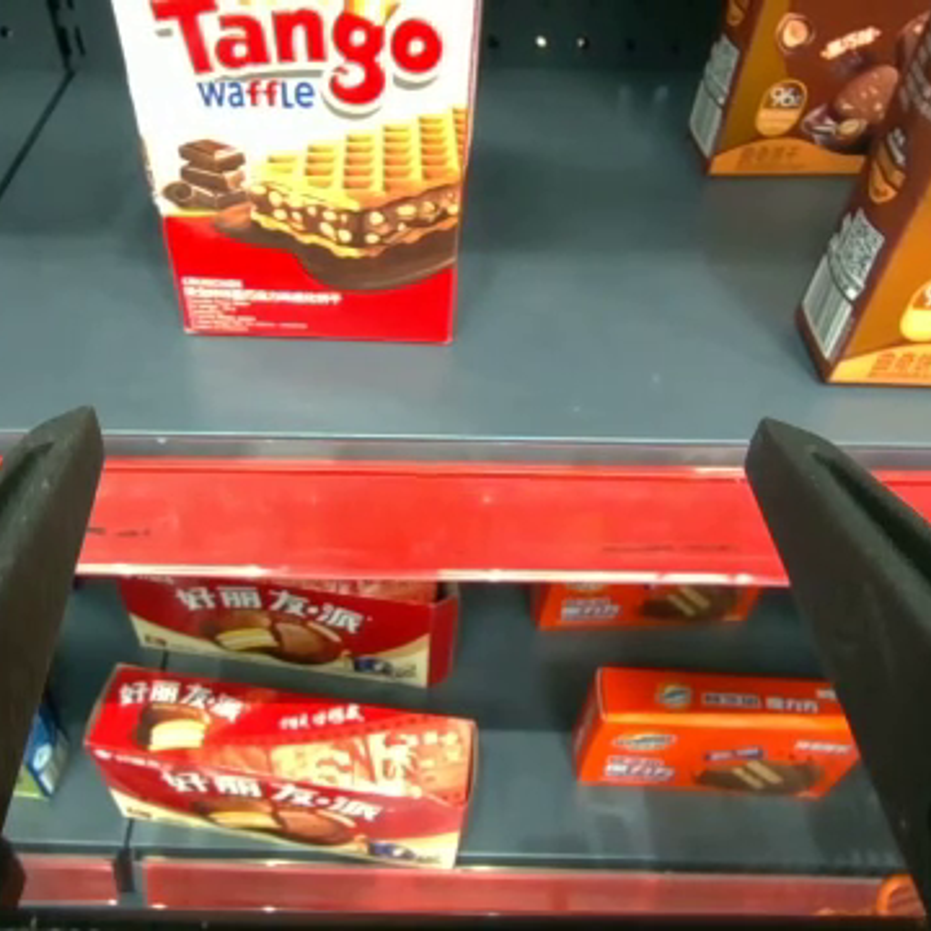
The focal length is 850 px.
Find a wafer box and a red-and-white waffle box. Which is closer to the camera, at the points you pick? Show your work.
Wafer box: pixel (681, 727), depth ≈ 59.2 cm
Red-and-white waffle box: pixel (350, 629), depth ≈ 65.2 cm
Comparison: 59.2 < 65.2
Answer: wafer box
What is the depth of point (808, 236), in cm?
37.8
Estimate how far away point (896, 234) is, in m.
0.27
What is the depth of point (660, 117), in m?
0.45
